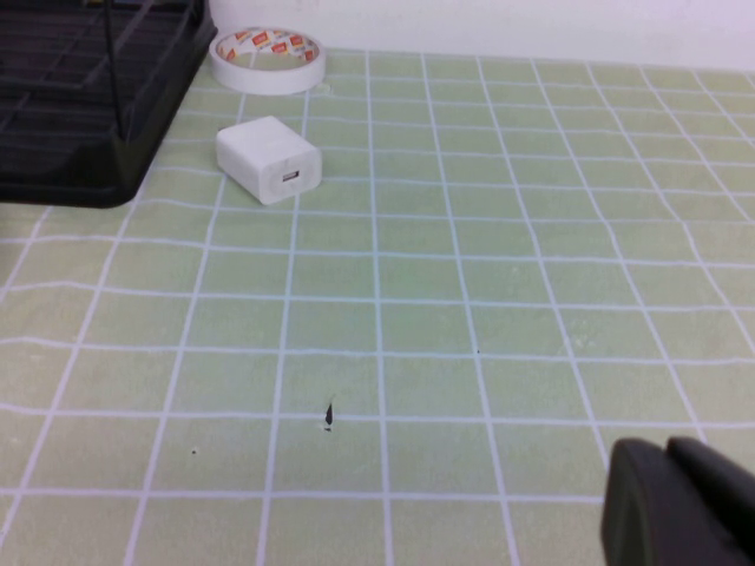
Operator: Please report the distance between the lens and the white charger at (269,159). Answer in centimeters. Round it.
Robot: 44 centimeters.
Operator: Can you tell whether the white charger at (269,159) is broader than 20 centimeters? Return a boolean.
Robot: False
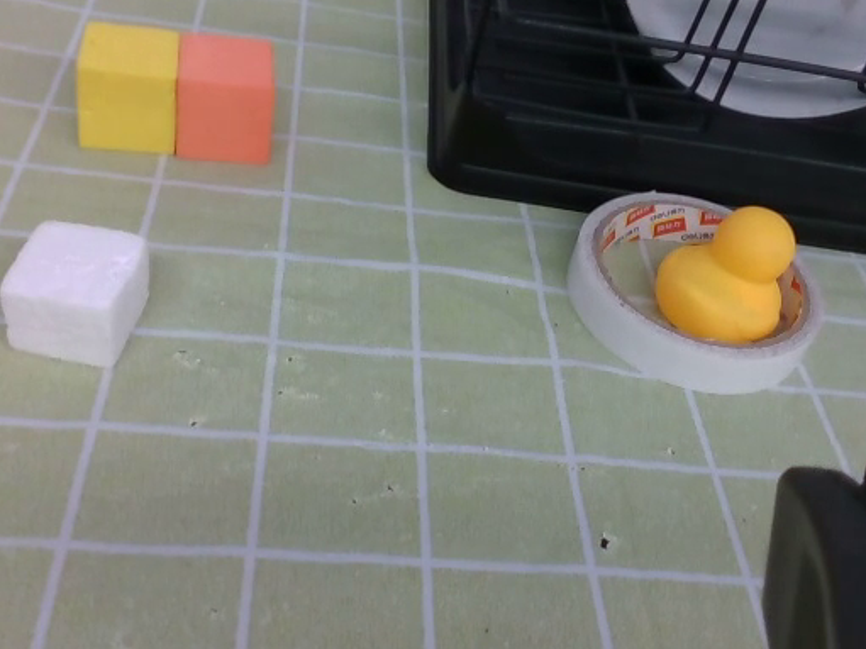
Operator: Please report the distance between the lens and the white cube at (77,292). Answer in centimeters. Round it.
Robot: 32 centimeters.
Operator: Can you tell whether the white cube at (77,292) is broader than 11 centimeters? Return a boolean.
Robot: False
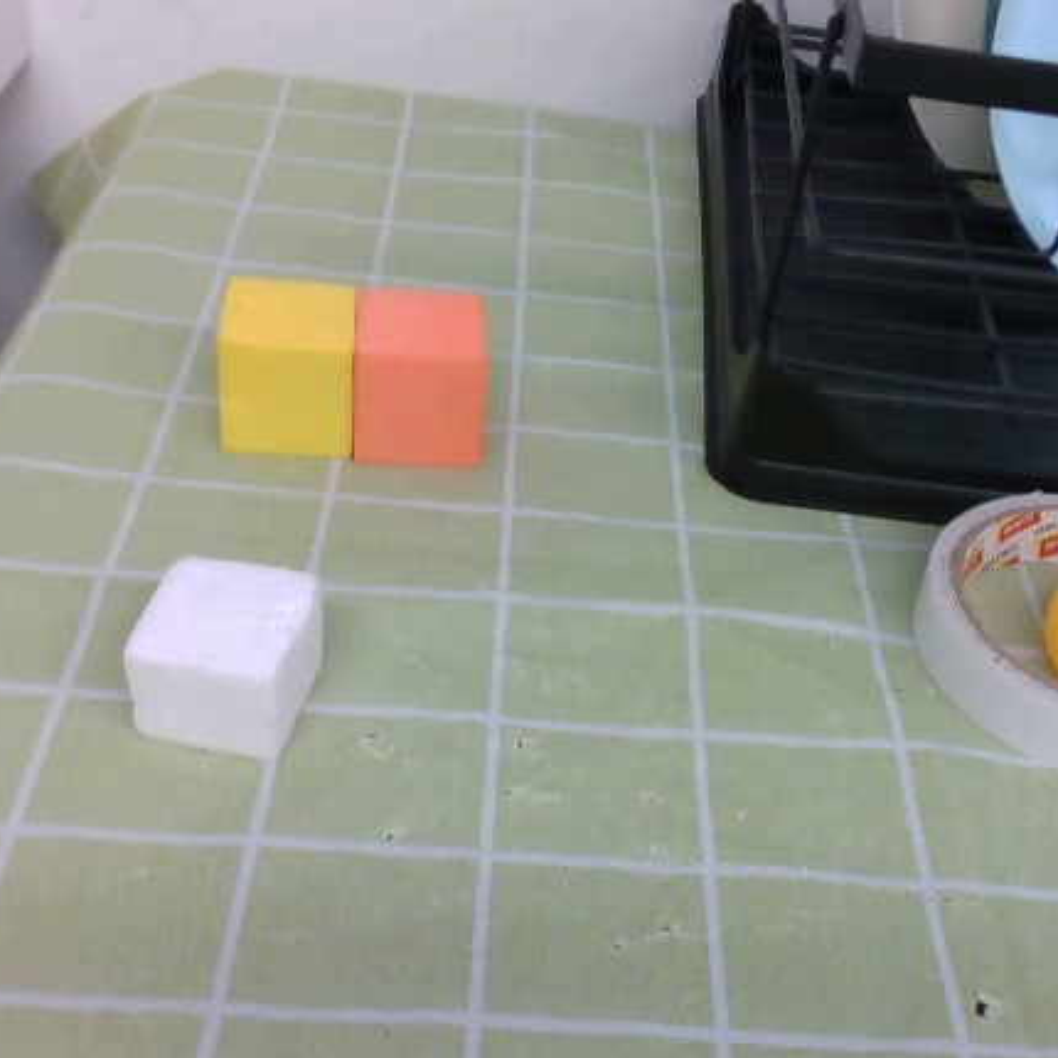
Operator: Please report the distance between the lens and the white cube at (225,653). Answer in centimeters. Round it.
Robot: 33 centimeters.
